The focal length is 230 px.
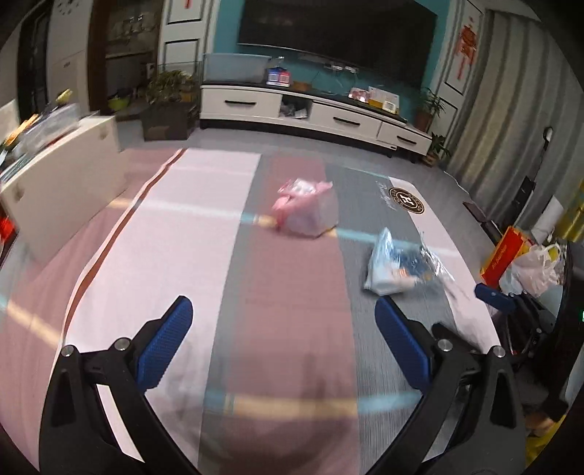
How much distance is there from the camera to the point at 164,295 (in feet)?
0.59

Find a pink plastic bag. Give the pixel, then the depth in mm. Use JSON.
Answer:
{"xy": [305, 211], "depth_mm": 245}

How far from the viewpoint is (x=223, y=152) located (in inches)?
15.17

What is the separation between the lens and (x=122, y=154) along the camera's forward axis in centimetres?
34.6

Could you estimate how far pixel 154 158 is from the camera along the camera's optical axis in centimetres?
34.5

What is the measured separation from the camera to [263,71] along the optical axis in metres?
1.32

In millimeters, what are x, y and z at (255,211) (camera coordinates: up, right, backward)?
(29, -35, -283)

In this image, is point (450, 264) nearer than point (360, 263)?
No

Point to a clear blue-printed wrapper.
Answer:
[402,264]

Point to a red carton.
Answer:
(506, 251)

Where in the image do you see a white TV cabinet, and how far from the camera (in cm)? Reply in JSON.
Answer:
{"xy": [310, 113], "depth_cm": 150.2}

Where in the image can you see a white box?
[62,175]

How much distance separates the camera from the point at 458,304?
22.1 centimetres

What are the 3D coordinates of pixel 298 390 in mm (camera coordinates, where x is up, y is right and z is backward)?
(-121, 11, -142)

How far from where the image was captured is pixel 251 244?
24.2 cm

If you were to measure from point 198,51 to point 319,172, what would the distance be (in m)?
1.80

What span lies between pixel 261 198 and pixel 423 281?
24.1cm

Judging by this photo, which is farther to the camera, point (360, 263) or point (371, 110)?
point (371, 110)

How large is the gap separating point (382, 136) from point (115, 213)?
191.3cm

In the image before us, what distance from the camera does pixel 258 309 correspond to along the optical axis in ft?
0.62

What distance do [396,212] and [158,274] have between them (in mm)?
353

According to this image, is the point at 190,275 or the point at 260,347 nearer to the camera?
the point at 260,347
